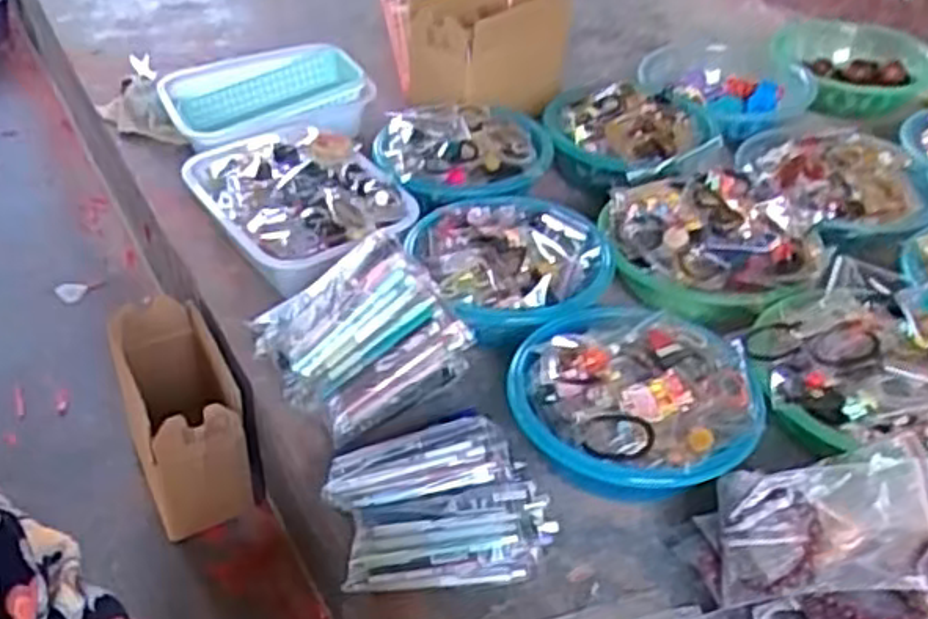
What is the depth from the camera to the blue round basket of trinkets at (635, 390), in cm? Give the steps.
Edges: (507, 404), (766, 404)
Actual size parallel to the image plane ~ 24.4 cm
Size in pixels = 766 - 507 = 259 px
Focal length ~ 910 px
Distance from the camera = focal length * actual size / size in pixels = 910 * 24.4 / 259 = 85.7 cm
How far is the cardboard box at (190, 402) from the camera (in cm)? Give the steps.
Edges: (147, 298), (218, 526)
Actual size parallel to the image plane ~ 28.4 cm
Size in pixels = sqrt((218 - 147)**2 + (526 - 298)**2) = 239 px
Distance from the camera = focal length * actual size / size in pixels = 910 * 28.4 / 239 = 108.1 cm
